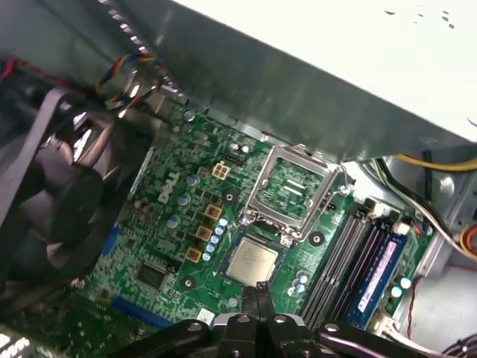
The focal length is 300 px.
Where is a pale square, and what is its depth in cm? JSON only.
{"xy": [253, 262], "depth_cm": 22.6}
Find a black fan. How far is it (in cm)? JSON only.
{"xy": [45, 186], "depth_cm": 11.8}
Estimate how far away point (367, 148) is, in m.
0.145
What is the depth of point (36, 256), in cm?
13.5
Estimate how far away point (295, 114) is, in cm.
14.6
